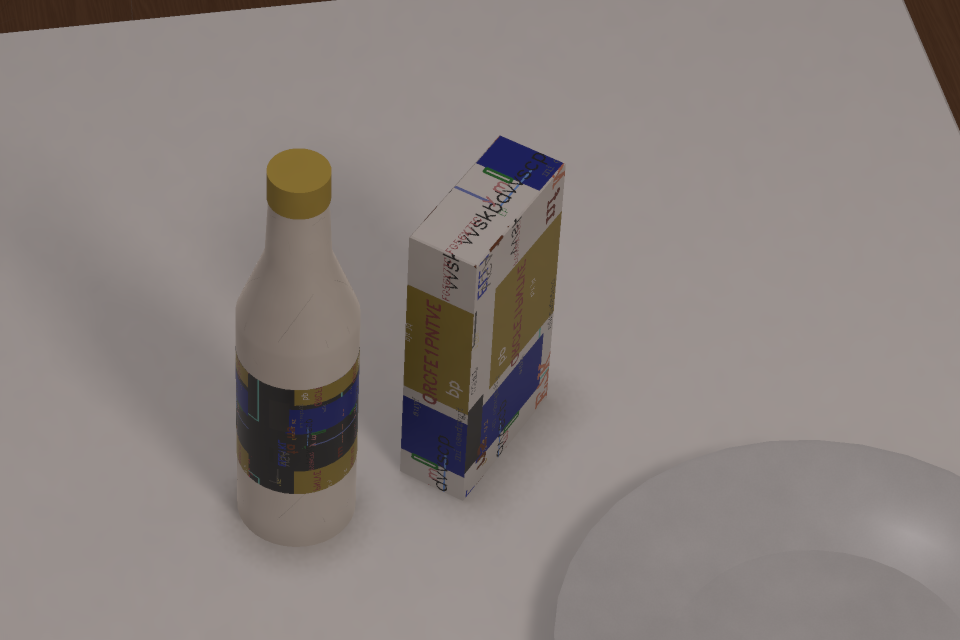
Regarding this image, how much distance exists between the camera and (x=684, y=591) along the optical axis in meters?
1.766

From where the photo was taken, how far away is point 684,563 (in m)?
1.774

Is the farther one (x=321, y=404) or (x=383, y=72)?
(x=383, y=72)

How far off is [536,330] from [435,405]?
70 mm

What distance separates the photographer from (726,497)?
1.797 metres

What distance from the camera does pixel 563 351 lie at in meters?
1.885

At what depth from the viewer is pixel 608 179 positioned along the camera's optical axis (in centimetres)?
197.8

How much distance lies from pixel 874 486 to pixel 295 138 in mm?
402

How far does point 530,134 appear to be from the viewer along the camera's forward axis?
200.1cm

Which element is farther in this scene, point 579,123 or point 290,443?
point 579,123

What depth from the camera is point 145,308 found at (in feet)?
6.213

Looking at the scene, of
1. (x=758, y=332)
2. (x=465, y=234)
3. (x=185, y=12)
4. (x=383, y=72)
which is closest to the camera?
(x=465, y=234)

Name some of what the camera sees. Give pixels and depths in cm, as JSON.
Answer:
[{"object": "box", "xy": [480, 315], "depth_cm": 171.9}]

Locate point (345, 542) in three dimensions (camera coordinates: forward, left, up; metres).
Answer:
(1.786, 0.067, -0.112)

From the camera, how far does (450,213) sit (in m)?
1.711

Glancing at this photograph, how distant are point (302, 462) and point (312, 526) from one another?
0.049 metres

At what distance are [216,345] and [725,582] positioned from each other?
305 mm

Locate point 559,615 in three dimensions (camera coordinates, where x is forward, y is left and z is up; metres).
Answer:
(1.727, -0.039, -0.143)
